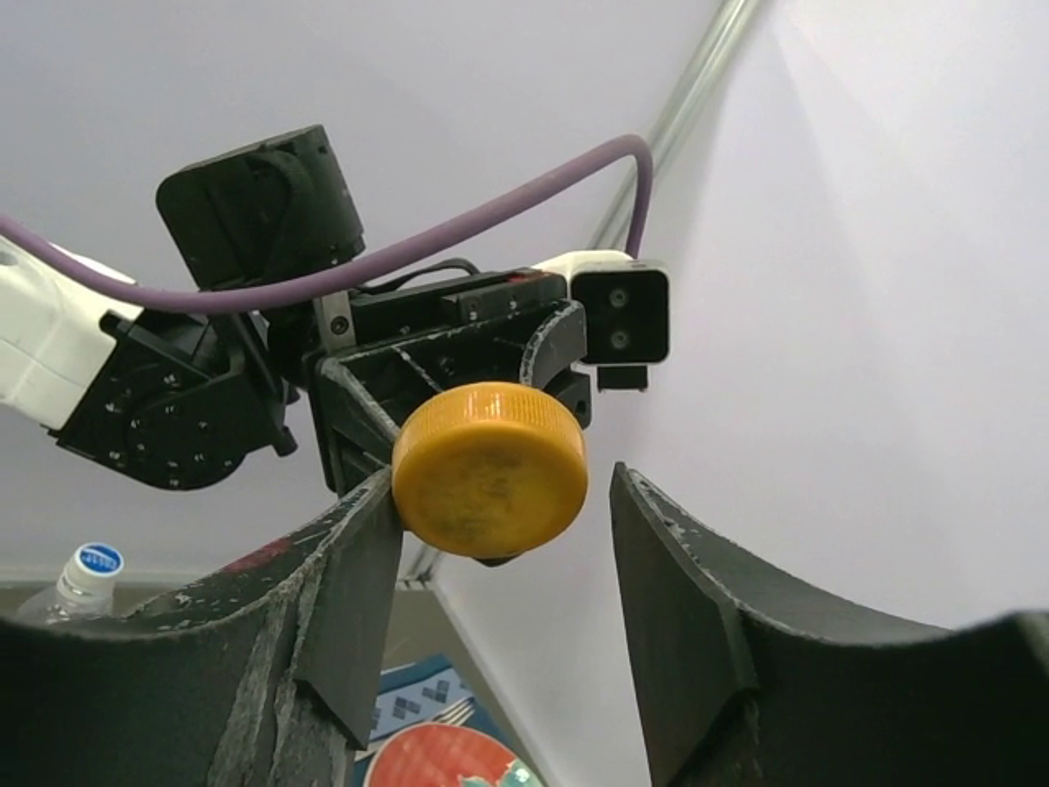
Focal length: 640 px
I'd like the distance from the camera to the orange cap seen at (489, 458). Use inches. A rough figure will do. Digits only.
5

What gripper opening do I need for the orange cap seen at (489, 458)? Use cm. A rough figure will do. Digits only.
4

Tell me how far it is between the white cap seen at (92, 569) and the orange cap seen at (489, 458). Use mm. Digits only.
402

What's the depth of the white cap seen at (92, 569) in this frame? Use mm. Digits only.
403

